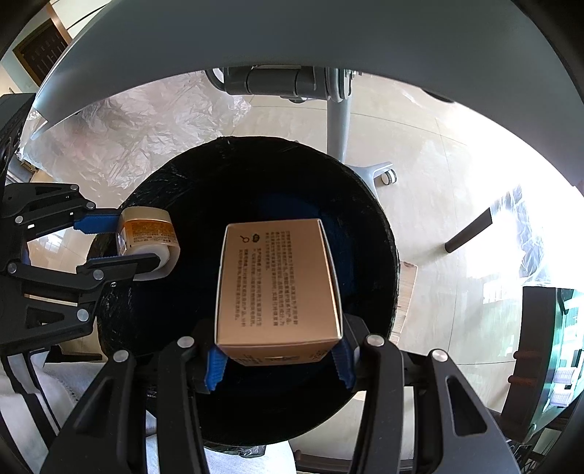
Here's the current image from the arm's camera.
Now find how far point [253, 335] is from point [229, 269]. Answer in cm. 2.7
Tell me: the tan cardboard box near [277, 284] or point [180, 224], which is nearer the camera? tan cardboard box near [277, 284]
Tell me the distance from the camera to point [144, 287]. Answer in cm. 18.0
